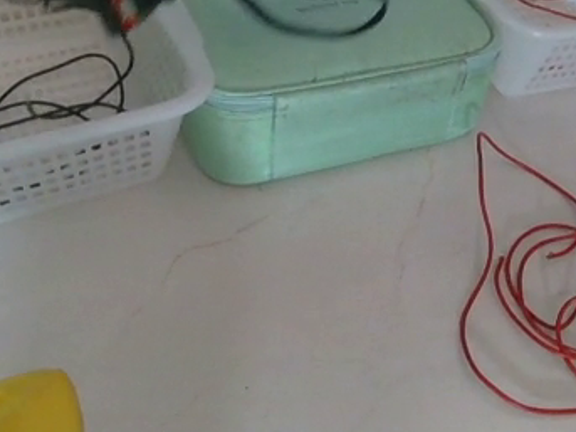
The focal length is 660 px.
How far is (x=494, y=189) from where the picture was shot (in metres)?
0.52

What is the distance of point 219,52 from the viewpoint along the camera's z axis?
0.47m

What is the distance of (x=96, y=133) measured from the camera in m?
0.40

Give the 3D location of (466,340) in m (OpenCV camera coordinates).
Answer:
(0.118, 0.082, 0.439)

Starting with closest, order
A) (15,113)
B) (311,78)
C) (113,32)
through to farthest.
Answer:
(113,32), (311,78), (15,113)

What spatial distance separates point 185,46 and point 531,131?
1.016 ft

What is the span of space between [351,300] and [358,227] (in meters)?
0.06

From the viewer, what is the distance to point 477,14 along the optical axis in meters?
0.52

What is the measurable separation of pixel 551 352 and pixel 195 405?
23.3cm

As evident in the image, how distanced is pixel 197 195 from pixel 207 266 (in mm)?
64

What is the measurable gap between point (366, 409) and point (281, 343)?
67 millimetres

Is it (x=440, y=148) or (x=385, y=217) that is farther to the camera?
(x=440, y=148)

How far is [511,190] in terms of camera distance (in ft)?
1.71

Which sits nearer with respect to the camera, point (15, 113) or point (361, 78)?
point (361, 78)

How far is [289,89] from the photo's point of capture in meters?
0.45

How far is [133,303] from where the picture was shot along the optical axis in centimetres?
44.7

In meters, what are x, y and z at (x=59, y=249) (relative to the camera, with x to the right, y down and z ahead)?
(-0.156, 0.022, 0.470)

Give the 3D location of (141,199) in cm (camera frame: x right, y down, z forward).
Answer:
(-10.7, -1.3, 49.9)

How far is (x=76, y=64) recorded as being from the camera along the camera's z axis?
57.6cm

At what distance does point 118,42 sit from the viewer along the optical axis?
0.58m

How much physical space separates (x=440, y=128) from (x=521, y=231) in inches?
4.13

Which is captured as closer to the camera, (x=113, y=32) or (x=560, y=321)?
(x=113, y=32)

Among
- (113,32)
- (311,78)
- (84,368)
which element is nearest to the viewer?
(113,32)
